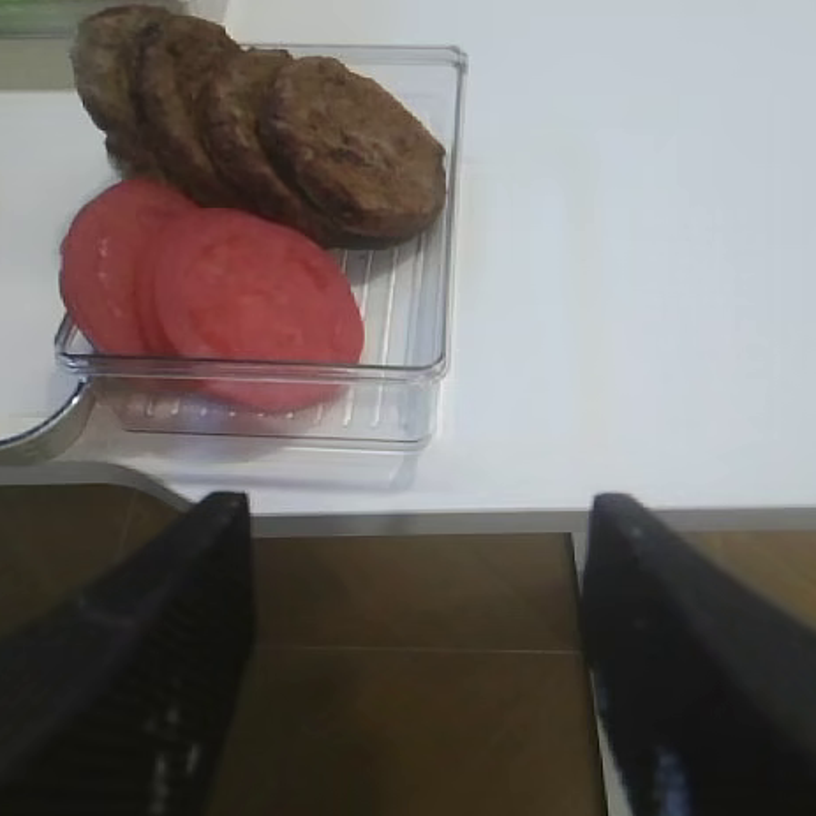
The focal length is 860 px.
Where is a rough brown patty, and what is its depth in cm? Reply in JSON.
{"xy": [344, 141], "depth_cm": 37.0}
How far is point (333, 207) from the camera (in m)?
0.35
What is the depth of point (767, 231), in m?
0.39
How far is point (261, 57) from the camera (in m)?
0.37
